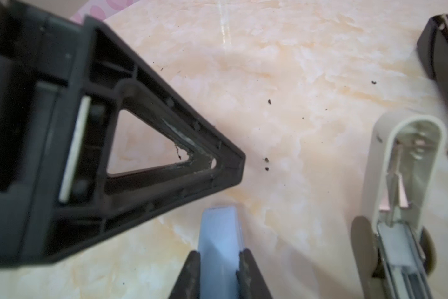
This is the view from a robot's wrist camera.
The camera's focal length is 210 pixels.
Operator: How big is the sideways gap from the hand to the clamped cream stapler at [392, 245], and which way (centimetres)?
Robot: 8.6 centimetres right
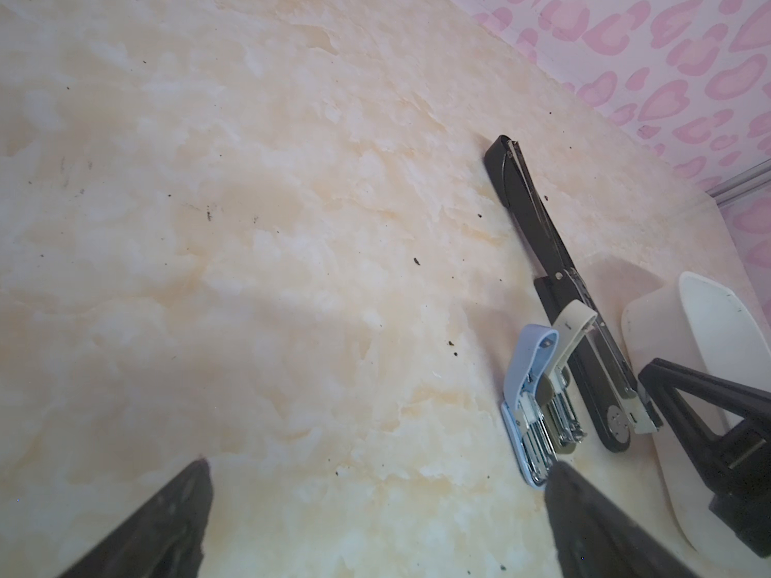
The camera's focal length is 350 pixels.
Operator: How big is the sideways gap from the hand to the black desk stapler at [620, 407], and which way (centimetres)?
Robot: 20.4 centimetres right
